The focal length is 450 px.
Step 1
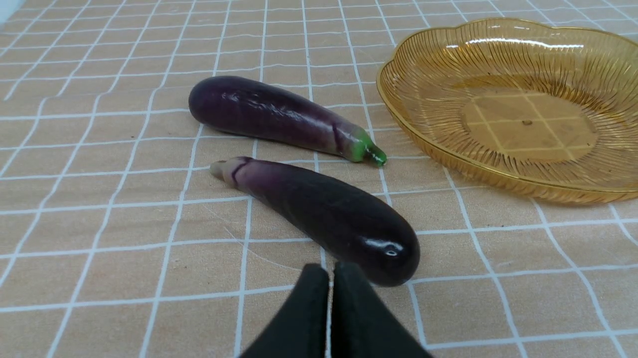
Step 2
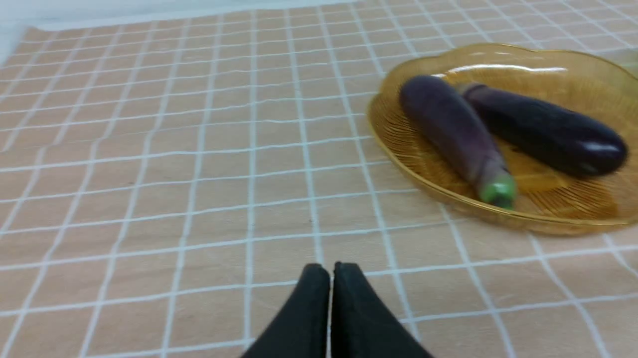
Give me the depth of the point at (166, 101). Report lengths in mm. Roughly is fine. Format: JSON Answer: {"value_mm": 486}
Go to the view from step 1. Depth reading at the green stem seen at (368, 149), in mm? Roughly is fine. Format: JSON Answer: {"value_mm": 332}
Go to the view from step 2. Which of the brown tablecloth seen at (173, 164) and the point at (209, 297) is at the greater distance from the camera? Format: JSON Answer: {"value": "brown tablecloth seen at (173, 164)"}
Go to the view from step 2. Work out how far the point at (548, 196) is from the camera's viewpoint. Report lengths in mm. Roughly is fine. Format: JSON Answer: {"value_mm": 338}
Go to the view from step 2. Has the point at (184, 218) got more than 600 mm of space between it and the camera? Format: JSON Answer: {"value": false}
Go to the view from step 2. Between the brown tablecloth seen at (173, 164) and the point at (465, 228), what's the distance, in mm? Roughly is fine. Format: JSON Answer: {"value_mm": 249}
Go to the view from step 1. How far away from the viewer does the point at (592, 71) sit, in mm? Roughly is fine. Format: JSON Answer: {"value_mm": 406}
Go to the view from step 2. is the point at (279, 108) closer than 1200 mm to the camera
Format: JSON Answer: {"value": true}
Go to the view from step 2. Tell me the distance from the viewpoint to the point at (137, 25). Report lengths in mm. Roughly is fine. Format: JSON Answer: {"value_mm": 657}
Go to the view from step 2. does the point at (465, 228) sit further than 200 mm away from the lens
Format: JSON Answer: {"value": true}
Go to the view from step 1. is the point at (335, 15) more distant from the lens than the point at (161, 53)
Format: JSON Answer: {"value": true}
